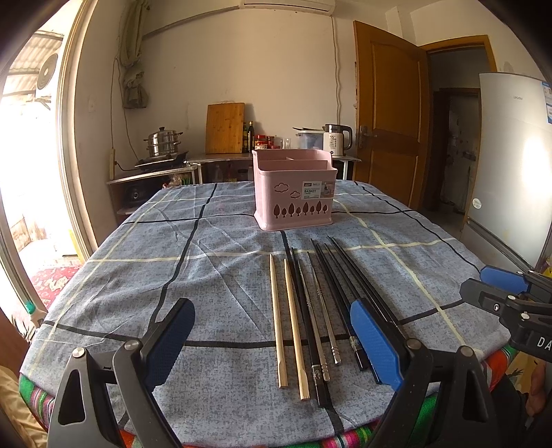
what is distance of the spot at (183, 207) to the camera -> The camera is 49.1 cm from the spot at (183, 207).
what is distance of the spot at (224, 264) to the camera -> The camera is 28.7 cm from the spot at (224, 264).
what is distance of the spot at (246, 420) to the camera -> The camera is 11.2 cm from the spot at (246, 420).
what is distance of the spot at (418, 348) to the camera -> The camera is 6.1 cm from the spot at (418, 348).
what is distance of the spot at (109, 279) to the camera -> The camera is 24.5 cm from the spot at (109, 279).
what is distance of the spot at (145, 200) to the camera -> The camera is 138.5 cm from the spot at (145, 200).
